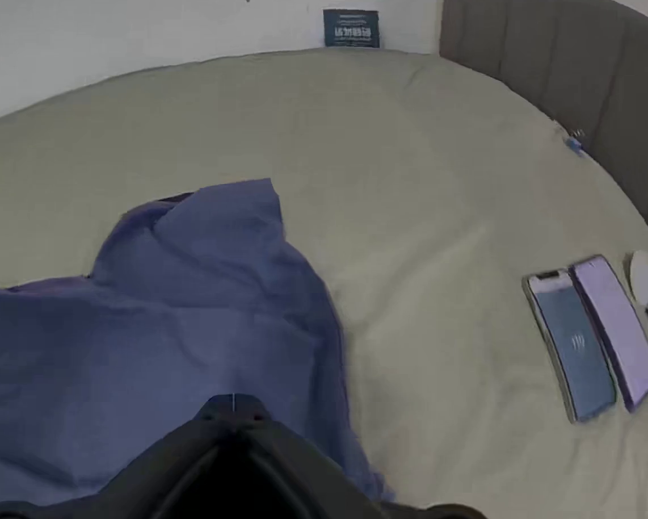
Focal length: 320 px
By my estimate, pixel [30, 157] is 0.399 m from the camera.
Pixel [343, 189] sits 0.351 m from the camera.
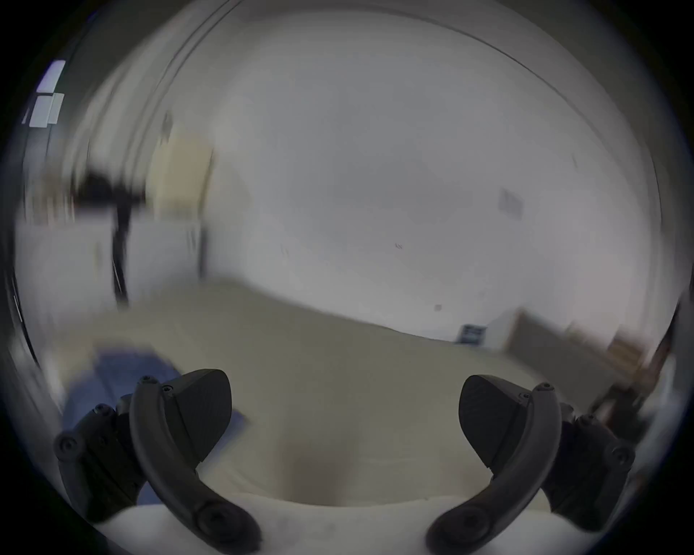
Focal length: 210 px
By my estimate, pixel [174, 346] is 0.533 m from the camera.
Pixel [232, 172] sits 1.196 m from the camera.
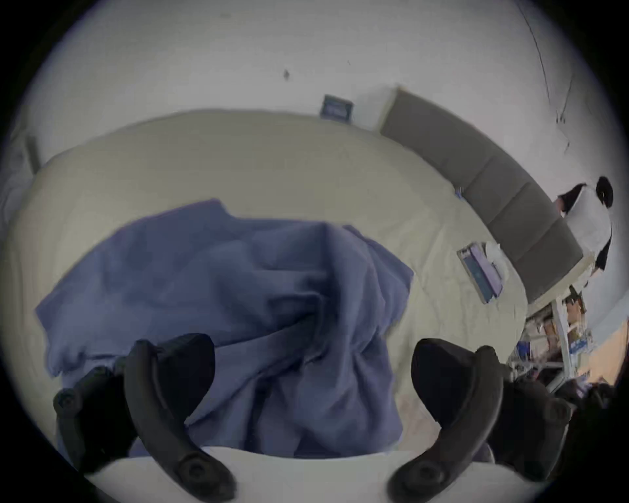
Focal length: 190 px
By my estimate, pixel [248, 402] is 0.108 m from the camera.
Pixel [163, 175] sits 0.247 m from the camera.
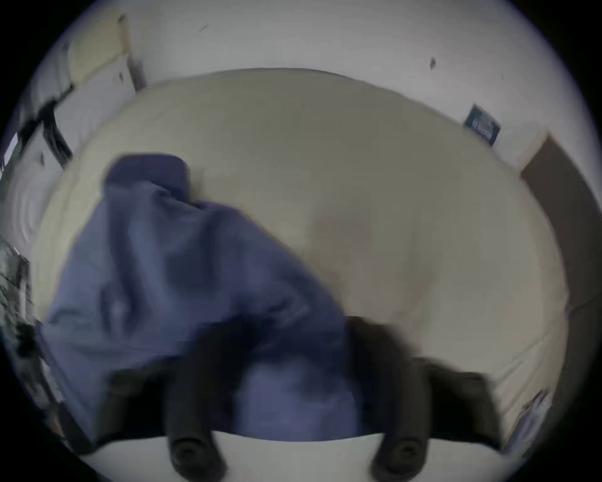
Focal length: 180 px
By my estimate, pixel [390, 241] is 0.134 m from the camera.
Pixel [333, 191] sits 0.149 m from the camera.
